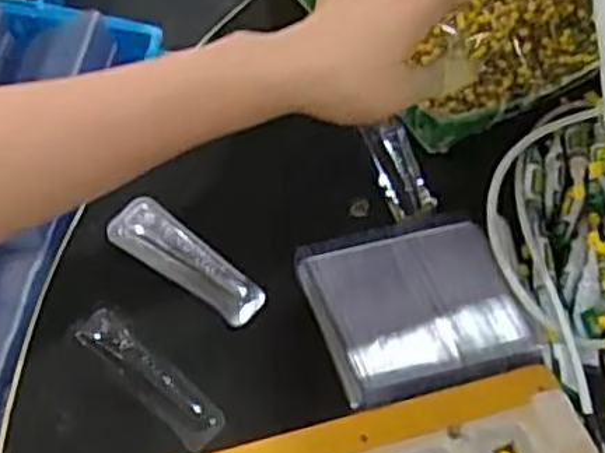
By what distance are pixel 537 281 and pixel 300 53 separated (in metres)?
0.210

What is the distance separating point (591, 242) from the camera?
1.737ft

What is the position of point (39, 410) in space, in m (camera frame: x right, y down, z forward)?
(-0.144, 0.101, 0.449)

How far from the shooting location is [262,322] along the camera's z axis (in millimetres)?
486

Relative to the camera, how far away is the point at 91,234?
506mm

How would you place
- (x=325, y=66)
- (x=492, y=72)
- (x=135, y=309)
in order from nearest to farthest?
(x=325, y=66), (x=135, y=309), (x=492, y=72)

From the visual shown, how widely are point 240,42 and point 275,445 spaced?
0.635 ft

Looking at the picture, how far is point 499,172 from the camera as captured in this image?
1.754ft

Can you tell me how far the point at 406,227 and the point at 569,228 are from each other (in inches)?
3.96

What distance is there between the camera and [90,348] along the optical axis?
46.3 cm

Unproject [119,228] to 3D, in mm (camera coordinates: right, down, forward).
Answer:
(-111, 1, 503)

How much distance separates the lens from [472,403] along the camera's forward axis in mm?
442

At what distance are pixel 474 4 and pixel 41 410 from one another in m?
0.389

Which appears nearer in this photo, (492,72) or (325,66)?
(325,66)

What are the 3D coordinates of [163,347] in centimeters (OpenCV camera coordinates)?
(-8.0, 6.9, 47.7)

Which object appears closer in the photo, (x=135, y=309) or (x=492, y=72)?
(x=135, y=309)

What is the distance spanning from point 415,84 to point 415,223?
11.6 cm

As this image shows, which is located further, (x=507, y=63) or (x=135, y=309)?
(x=507, y=63)

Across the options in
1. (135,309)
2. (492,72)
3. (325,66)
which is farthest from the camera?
(492,72)

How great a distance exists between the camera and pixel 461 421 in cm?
43.5

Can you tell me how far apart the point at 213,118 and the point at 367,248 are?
154 mm

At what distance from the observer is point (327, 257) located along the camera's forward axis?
493 mm

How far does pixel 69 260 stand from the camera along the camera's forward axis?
499 millimetres
